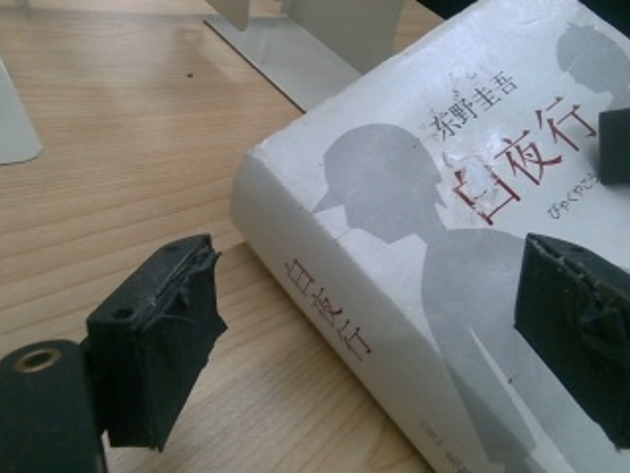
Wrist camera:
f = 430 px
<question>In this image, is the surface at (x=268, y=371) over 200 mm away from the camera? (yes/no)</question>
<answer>no</answer>
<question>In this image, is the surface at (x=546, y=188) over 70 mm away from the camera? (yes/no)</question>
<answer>yes</answer>
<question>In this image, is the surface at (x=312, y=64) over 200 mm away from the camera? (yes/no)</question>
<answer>yes</answer>
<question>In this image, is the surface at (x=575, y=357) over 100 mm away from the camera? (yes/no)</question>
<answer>no</answer>
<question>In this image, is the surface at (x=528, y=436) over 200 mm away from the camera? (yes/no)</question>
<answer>no</answer>
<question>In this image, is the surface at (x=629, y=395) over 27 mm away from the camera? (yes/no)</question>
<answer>yes</answer>
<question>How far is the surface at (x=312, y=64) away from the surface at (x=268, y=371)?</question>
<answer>241 mm</answer>
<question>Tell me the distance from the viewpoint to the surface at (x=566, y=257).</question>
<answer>82 mm</answer>
